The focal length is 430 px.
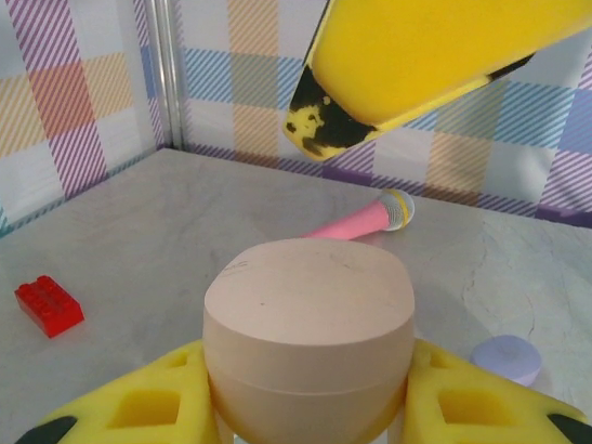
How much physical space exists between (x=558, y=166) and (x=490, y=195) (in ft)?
0.339

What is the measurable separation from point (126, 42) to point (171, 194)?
268 millimetres

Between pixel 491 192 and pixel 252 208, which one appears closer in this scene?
pixel 252 208

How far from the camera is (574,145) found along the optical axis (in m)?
0.588

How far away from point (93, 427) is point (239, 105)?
73.8cm

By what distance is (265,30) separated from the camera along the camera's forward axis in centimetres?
67.3

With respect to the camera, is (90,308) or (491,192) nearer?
(90,308)

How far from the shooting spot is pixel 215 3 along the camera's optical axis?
67.9 centimetres

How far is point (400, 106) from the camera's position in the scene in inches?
2.44

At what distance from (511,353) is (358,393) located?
0.332 m

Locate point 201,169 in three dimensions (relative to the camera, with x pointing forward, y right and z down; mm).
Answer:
(691, -152, -85)

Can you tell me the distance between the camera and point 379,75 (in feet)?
0.198

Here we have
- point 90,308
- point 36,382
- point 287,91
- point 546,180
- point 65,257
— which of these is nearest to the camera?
point 36,382

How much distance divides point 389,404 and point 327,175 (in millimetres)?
699

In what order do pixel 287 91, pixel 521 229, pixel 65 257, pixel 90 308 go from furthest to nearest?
pixel 287 91
pixel 521 229
pixel 65 257
pixel 90 308

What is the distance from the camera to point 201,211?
1.881ft

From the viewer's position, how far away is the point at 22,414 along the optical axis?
1.046 ft

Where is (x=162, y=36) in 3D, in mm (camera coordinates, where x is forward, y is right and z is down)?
(715, -226, -315)

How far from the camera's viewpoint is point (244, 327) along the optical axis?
65 mm

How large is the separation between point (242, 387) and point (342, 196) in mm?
563

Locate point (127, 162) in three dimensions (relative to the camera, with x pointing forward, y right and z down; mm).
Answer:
(728, -288, -101)

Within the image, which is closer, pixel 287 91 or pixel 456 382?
pixel 456 382

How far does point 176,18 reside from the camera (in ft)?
2.346
